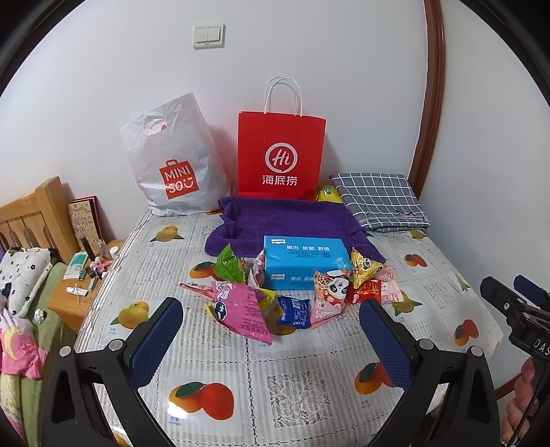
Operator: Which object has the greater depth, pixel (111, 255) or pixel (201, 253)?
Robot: pixel (111, 255)
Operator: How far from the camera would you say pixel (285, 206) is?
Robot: 594 millimetres
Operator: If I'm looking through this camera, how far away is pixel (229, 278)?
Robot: 346 millimetres
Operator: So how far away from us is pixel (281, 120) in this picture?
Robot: 487 millimetres
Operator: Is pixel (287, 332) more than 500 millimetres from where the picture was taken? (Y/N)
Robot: N
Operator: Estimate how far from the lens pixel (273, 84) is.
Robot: 522 millimetres
